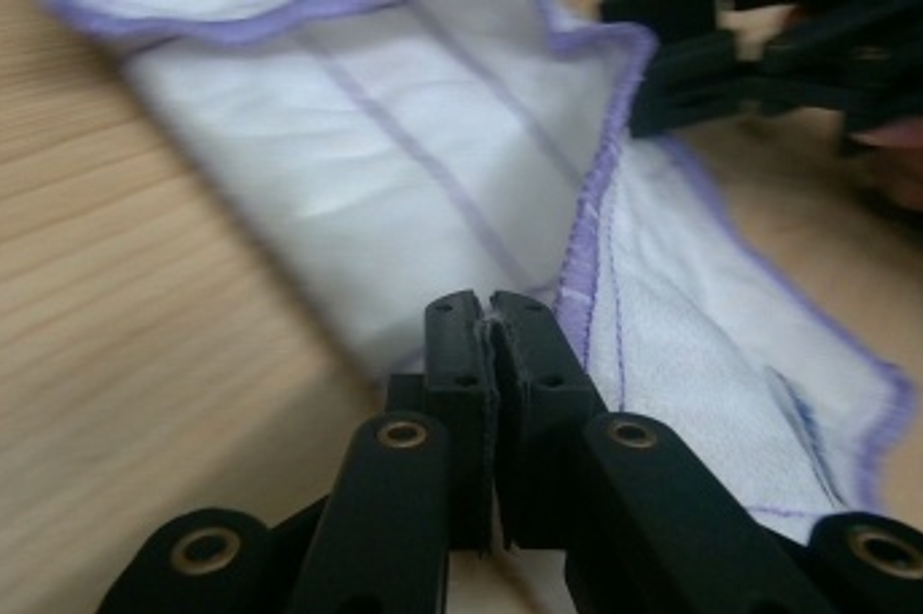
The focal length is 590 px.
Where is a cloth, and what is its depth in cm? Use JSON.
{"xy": [396, 176], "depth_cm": 12.3}
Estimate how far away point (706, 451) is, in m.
0.120
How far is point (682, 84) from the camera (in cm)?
16.7
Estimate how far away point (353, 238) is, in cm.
10.9
